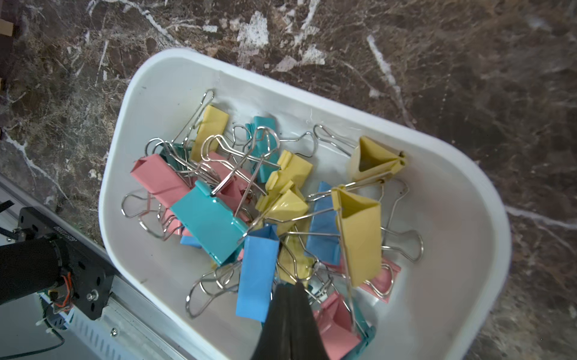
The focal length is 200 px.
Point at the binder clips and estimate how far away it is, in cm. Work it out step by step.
Location: (205, 221)
Edge pixels: (184, 195), (238, 251)
Apparent size = √((238 - 184)² + (251 - 195)²) = 78 px
Physical size ≈ 4.9 cm
Distance from the camera = focal length · physical size / apparent size = 200 · 4.9 / 78 = 12.6 cm
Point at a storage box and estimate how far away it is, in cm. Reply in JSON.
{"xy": [162, 81], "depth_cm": 15.5}
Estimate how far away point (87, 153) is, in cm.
26.6
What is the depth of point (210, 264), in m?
0.185
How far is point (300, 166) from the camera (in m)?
0.152
